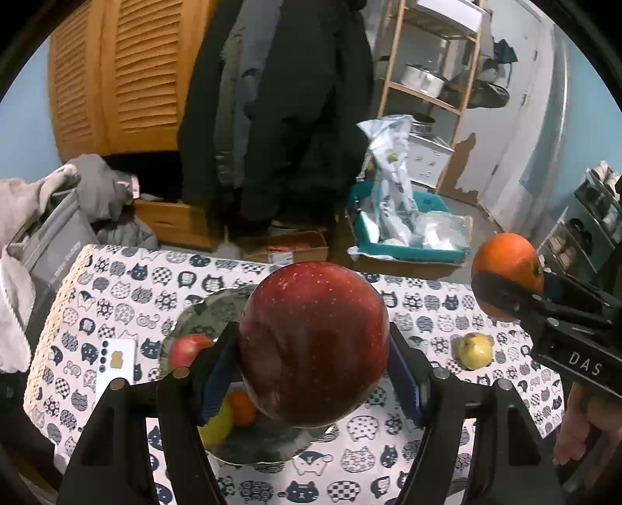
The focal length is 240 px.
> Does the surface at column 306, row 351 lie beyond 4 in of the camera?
no
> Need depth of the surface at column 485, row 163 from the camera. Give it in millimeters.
Its depth is about 1389 mm.
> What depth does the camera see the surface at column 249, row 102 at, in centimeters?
The depth is 41.9 cm.
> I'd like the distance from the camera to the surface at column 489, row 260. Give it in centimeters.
The depth is 12.1 cm.
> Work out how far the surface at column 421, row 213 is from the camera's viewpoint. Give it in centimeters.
Looks like 61.0 cm.
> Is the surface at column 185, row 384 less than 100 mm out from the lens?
yes
